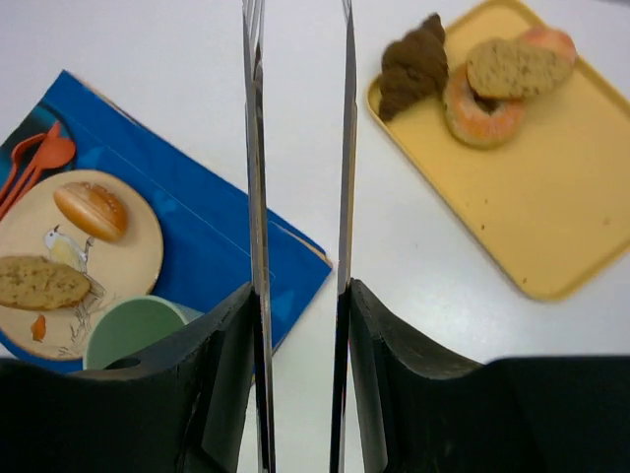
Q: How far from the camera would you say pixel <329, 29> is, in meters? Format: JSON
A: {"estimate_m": 0.46}
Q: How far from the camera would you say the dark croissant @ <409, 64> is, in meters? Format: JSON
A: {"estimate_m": 0.39}
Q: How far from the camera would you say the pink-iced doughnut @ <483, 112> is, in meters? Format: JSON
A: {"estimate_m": 0.39}
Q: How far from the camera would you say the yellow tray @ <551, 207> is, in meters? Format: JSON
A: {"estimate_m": 0.39}
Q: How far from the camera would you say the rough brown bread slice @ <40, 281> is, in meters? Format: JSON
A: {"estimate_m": 0.40}
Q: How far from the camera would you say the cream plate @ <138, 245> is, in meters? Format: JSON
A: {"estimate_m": 0.41}
